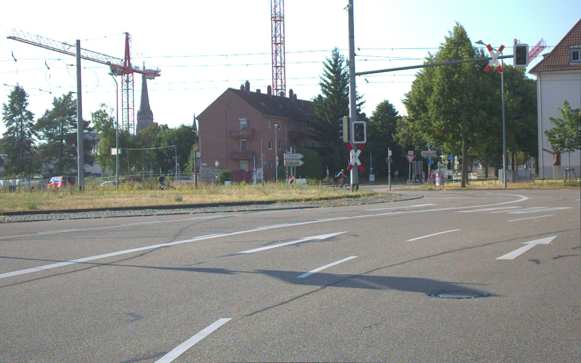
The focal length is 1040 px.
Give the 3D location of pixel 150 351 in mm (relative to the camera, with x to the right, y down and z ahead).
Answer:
(-1124, 1403, 8442)

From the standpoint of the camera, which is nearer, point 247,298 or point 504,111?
point 247,298

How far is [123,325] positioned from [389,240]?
411 inches

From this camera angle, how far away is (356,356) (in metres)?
8.15

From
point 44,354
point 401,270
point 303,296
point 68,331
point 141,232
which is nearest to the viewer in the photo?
point 44,354

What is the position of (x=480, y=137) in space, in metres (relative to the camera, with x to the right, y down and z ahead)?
(13.94, -2.89, 75.19)

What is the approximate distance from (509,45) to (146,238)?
2821 cm

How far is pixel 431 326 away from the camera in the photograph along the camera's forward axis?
9.66 m

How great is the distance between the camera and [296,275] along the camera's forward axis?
46.9ft

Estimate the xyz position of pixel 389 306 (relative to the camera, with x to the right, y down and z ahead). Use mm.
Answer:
(1081, 1378, 11143)

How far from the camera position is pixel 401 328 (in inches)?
379

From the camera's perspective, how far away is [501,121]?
74.7 metres

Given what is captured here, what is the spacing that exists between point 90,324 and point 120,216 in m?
18.4

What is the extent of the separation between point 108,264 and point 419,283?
5.20 meters

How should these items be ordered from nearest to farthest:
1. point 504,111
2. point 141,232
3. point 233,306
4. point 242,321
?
point 242,321 < point 233,306 < point 141,232 < point 504,111

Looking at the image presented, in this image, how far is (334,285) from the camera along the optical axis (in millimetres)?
13007

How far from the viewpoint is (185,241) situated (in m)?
20.2

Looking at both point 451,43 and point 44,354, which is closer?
point 44,354

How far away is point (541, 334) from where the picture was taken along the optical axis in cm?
927

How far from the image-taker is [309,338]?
912cm

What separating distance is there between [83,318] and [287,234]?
11361 mm

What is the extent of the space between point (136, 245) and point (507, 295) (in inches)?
362

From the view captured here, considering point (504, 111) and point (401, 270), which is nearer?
point (401, 270)
